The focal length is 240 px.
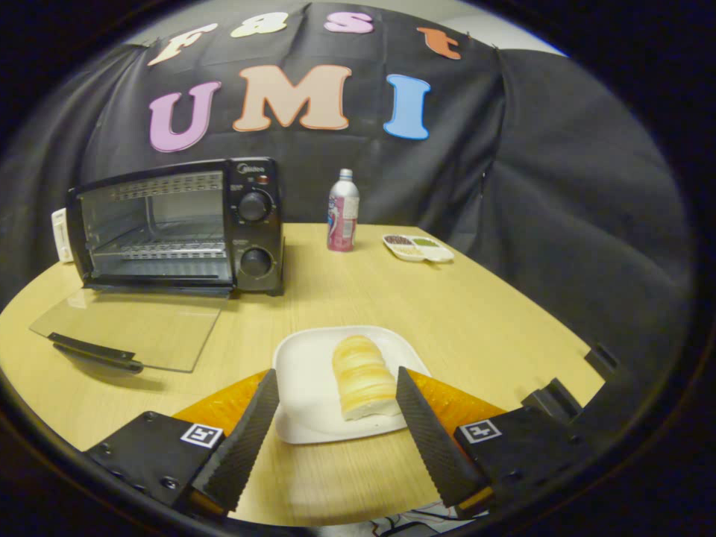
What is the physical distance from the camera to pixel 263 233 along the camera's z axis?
264 mm

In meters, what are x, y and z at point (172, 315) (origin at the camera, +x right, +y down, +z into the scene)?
(-0.231, 0.066, 0.236)

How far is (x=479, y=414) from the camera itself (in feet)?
0.26

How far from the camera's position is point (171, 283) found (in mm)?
259

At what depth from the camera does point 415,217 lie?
0.84m

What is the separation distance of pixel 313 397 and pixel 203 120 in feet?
2.93

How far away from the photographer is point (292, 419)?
0.496 feet

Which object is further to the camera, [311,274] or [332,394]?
[311,274]

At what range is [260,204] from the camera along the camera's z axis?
0.24 meters

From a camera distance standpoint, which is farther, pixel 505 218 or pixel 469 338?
pixel 505 218

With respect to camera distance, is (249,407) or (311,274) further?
(311,274)

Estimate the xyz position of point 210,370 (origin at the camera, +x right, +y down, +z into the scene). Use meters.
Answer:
(-0.137, 0.109, 0.180)

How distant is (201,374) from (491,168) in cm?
106.0

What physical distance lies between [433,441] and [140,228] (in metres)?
0.56

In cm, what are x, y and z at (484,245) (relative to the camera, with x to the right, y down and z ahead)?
(49.5, -10.9, 86.3)

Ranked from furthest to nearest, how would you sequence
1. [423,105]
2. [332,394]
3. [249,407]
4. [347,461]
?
1. [423,105]
2. [332,394]
3. [347,461]
4. [249,407]

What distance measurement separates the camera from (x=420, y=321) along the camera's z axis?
327 millimetres

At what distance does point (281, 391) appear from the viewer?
17.8 centimetres

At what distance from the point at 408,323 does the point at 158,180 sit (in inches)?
15.25

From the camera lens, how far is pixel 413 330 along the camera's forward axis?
303mm

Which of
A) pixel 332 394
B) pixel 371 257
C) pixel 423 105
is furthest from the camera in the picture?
pixel 423 105

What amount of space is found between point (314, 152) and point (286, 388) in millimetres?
724

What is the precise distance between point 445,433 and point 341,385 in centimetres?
12.4
